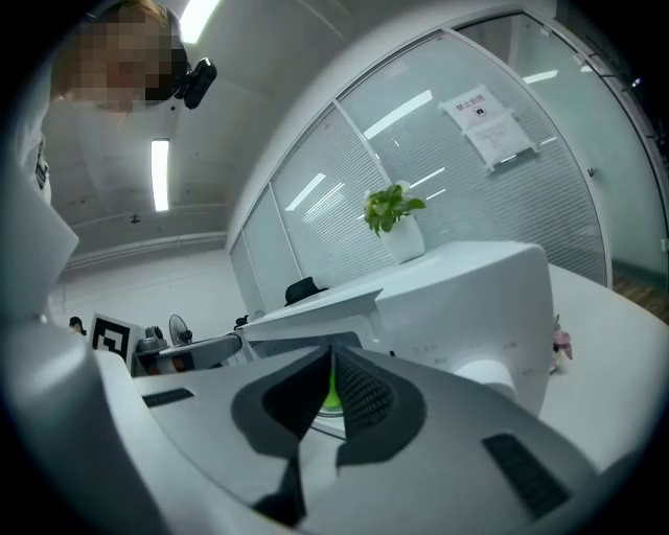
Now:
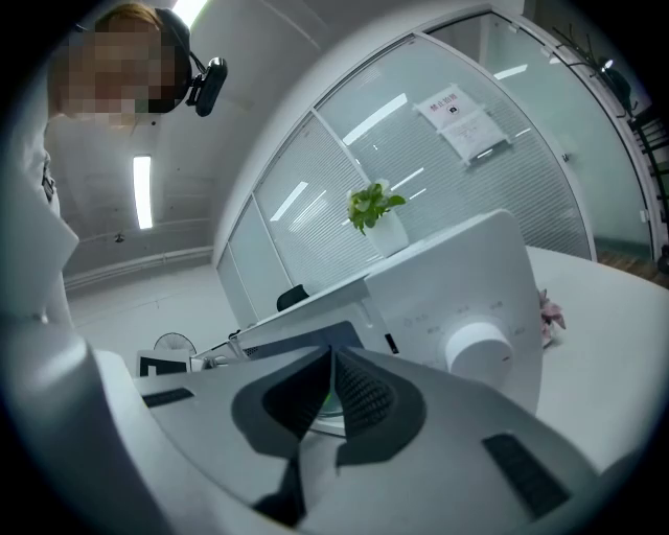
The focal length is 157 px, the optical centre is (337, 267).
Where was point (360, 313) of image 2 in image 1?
[366, 327]
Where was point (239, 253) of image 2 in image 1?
[253, 240]
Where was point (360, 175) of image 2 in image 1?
[379, 170]
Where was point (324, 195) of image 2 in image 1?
[341, 189]
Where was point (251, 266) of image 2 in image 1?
[263, 254]
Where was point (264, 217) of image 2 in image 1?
[280, 207]
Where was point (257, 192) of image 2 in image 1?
[274, 181]
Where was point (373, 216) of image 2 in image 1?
[390, 220]
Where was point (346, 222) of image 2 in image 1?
[361, 217]
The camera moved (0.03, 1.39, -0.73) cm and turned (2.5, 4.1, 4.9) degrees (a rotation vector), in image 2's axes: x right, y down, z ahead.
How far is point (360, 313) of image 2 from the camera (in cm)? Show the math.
In image 1: (366, 327)
Lens distortion: small
With the camera's turn undone = (366, 327) rotated by (-2.5, -4.1, -4.9) degrees = (360, 332)
Shift in y = 332 - 313 = 19 px
Pixels from centre = 332 - 267 = 65 px
Depth = (focal length * move down - pixels from centre * move ahead) / shift = (157 * 1.39 - 65 * (-0.73)) / 19 = (218.23 - (-47.45)) / 19 = 265.68 / 19 = 14.0 cm
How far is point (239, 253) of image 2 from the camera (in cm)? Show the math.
In image 1: (253, 240)
Lens distortion: too large to triangulate
Depth ~ 201.3 cm
